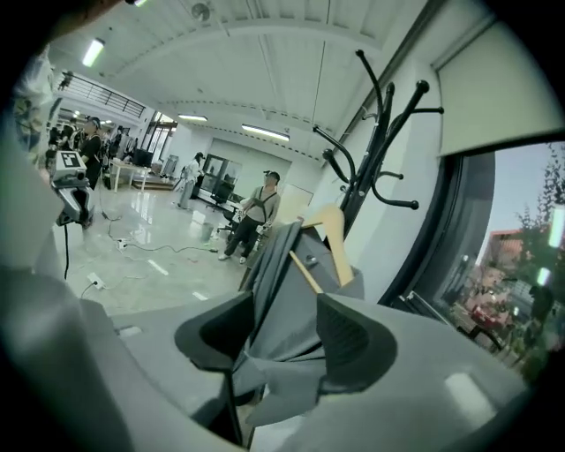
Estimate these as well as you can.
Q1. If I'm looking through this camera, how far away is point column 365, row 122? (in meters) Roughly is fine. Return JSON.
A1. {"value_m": 1.2}

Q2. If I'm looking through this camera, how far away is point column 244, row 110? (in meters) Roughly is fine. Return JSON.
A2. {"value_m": 2.4}

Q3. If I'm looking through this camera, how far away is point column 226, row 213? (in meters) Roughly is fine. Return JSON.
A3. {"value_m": 3.0}

